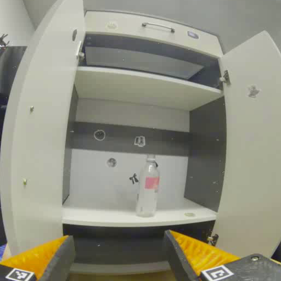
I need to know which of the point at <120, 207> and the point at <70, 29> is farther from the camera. point at <120, 207>
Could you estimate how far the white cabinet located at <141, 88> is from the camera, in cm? 59.1
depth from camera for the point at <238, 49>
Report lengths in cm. 44.7
